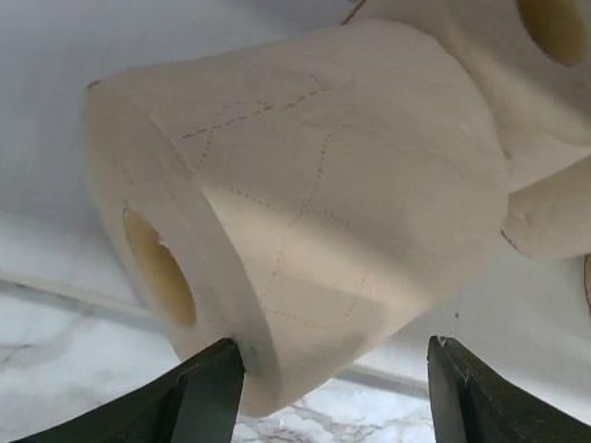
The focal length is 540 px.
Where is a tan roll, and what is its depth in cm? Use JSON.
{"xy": [296, 192], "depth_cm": 13.5}
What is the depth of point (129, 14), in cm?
23.2
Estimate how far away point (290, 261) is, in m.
0.133
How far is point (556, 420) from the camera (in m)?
0.087
